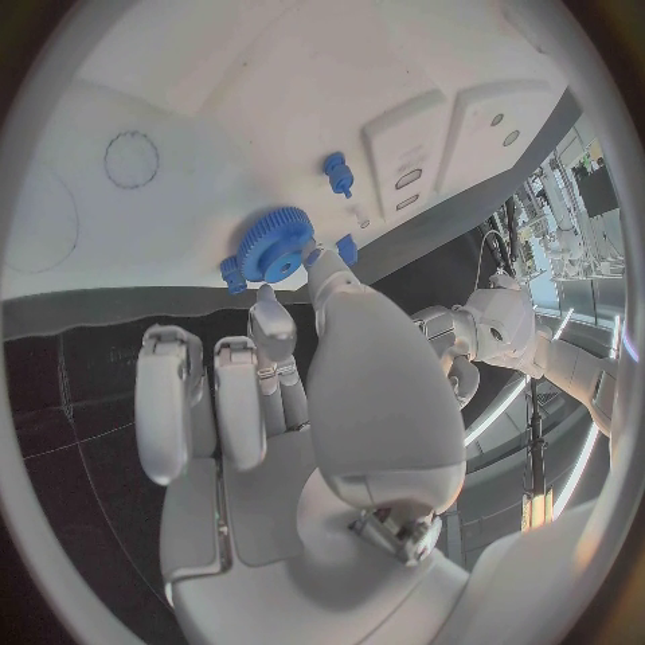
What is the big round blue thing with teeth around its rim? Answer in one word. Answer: Gear
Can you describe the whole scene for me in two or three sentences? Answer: A pale robotic hand reaches toward a white surface holding several blue plastic parts. Another robotic hand or arm is visible on the right, with bright strip lights and equipment in the background. The view is round and distorted, as if seen through a wide-angle lens.
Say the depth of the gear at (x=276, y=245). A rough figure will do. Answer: 12 cm
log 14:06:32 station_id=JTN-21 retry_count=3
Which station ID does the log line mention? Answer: The station ID in the log line is JTN-21.
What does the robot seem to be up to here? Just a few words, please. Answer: Handling small plastic parts
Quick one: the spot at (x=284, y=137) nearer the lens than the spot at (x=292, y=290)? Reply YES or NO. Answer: YES
